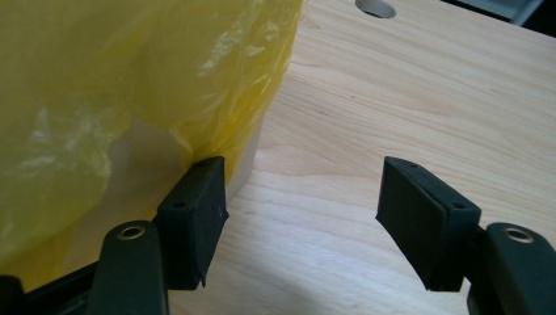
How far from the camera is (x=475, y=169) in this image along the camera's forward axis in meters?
0.201

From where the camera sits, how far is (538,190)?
19.8 centimetres

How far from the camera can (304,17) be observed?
0.291m

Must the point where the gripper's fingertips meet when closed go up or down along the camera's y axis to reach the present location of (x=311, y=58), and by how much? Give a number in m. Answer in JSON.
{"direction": "up", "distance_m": 0.094}

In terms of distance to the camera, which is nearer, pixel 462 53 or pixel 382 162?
pixel 382 162

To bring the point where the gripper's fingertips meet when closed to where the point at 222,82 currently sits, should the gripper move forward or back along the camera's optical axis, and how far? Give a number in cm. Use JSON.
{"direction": "back", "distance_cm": 2.8}

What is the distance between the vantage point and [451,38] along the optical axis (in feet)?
1.032

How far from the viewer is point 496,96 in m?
0.260

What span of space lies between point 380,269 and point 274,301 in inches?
2.29

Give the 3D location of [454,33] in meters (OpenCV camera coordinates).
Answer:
(0.203, -0.142, 0.324)

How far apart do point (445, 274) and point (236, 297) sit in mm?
92

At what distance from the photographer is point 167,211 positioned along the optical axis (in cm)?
6.5

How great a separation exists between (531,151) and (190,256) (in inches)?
10.64

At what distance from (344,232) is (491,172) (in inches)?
5.02

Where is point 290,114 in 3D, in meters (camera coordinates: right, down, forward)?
(0.009, -0.030, 0.205)

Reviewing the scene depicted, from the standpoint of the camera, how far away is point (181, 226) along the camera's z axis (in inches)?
2.57

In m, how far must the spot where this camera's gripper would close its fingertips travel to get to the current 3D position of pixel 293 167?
0.066

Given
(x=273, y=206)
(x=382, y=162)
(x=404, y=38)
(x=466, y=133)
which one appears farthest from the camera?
(x=404, y=38)

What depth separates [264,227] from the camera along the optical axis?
15.2 centimetres

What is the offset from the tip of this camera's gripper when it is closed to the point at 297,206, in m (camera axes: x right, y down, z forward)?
(0.002, 0.021, 0.050)

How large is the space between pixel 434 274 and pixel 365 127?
149 mm

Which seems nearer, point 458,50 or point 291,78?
point 291,78

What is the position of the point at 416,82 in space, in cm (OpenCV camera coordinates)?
(12.4, -6.7, 25.4)

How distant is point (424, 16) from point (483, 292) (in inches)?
14.30

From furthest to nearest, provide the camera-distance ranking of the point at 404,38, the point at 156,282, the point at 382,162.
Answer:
the point at 404,38 > the point at 382,162 > the point at 156,282

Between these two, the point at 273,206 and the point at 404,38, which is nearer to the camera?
the point at 273,206

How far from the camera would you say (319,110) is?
212 mm
